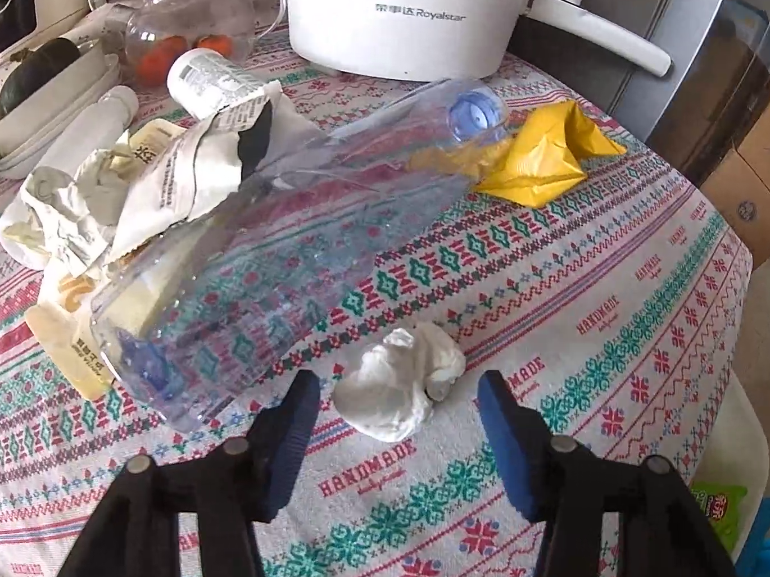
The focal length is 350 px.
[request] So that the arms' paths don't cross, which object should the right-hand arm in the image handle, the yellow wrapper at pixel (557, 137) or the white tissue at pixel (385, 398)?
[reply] the yellow wrapper
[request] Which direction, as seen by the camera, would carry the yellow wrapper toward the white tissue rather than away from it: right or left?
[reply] left
